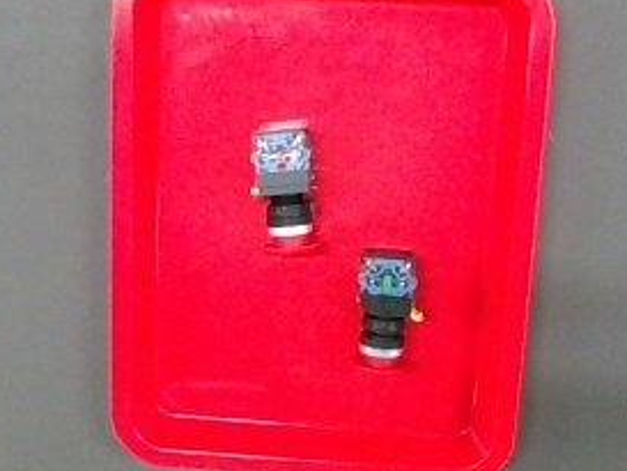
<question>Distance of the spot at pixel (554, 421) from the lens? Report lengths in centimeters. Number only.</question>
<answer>60.3</answer>
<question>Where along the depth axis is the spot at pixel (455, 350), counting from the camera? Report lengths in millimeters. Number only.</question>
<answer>594</answer>
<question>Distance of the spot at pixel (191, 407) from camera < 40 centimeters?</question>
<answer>no</answer>
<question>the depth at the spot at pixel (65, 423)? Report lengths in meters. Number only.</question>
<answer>0.623</answer>
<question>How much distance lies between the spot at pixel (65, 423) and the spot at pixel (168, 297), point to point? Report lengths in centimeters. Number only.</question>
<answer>12.0</answer>
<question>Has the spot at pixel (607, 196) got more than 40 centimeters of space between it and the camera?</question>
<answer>yes</answer>
